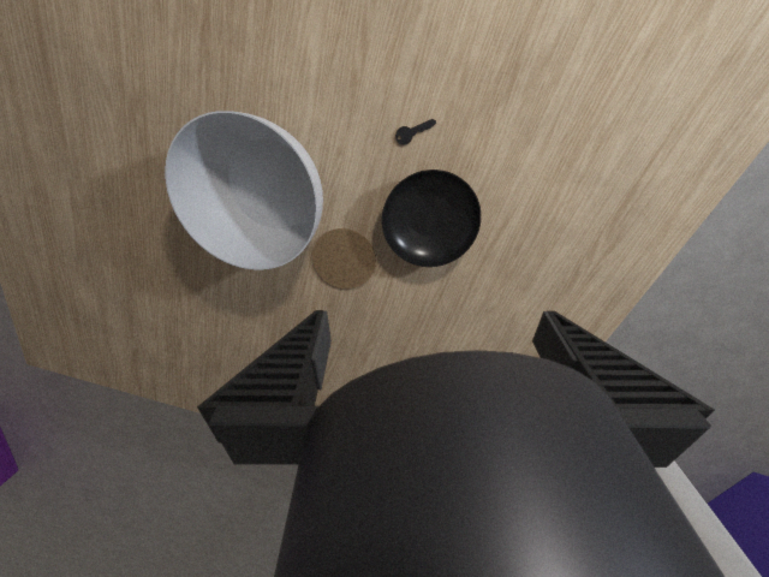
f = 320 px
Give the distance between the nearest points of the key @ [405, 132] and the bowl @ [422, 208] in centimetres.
4
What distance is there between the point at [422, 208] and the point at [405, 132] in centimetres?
9
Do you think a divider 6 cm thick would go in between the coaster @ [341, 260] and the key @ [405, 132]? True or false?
True.
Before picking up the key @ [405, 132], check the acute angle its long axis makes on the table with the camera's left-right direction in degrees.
31
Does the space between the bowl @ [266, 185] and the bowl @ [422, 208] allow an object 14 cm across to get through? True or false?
False.
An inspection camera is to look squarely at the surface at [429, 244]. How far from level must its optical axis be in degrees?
66
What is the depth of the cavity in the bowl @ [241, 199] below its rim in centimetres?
7
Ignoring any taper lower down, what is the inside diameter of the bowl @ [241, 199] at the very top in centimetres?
16
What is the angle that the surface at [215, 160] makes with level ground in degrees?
59
